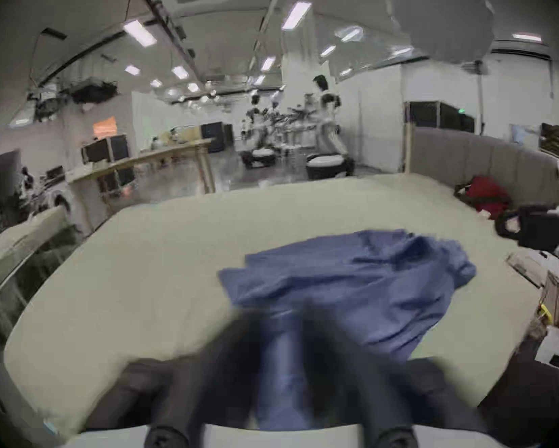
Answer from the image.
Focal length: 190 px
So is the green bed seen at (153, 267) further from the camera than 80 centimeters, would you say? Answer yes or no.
No.
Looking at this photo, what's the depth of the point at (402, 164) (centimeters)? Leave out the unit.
237.5
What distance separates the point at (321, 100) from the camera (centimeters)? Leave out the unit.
213.6
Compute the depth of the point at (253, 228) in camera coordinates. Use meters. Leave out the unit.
0.658
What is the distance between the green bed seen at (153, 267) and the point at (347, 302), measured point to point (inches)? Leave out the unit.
20.2
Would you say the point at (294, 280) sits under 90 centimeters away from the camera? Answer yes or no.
Yes.
